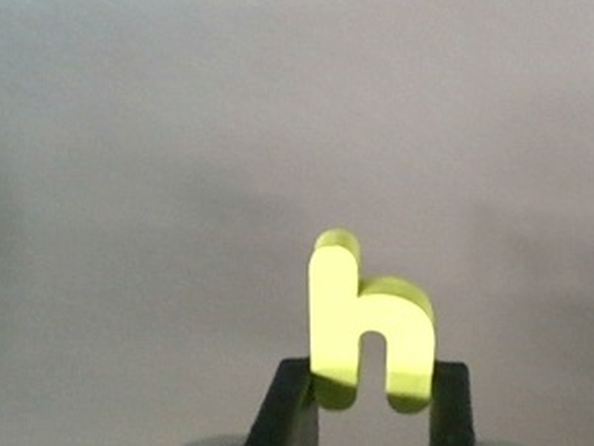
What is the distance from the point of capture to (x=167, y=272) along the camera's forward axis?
0.863ft

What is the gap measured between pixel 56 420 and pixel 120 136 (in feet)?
0.324

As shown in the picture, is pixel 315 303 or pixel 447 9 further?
pixel 447 9

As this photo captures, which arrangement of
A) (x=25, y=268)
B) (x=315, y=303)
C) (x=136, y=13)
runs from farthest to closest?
(x=25, y=268) → (x=136, y=13) → (x=315, y=303)

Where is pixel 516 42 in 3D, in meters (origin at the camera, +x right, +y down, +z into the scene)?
(0.063, -0.052, 0.220)

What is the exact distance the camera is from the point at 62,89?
0.838 feet

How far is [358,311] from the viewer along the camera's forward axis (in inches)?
5.76

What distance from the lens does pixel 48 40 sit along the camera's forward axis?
0.253 meters

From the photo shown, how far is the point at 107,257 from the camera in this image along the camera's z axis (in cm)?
26.6

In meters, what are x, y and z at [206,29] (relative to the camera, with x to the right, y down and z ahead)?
(-0.027, -0.058, 0.240)

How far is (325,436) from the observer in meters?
0.265

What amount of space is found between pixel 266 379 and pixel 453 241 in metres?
0.075

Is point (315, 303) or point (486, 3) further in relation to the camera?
point (486, 3)

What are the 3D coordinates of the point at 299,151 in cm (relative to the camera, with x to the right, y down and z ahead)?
(0.1, -2.2, 24.3)

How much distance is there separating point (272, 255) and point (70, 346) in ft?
0.245

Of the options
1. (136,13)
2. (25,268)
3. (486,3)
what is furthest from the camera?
(25,268)

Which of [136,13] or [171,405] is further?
[171,405]

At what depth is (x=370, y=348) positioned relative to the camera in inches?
10.02

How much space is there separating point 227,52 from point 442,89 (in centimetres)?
6.6

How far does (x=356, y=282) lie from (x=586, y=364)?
0.418ft

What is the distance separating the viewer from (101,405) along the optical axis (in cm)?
28.0

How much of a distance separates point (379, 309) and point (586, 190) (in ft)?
0.360

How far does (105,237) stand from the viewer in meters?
0.265
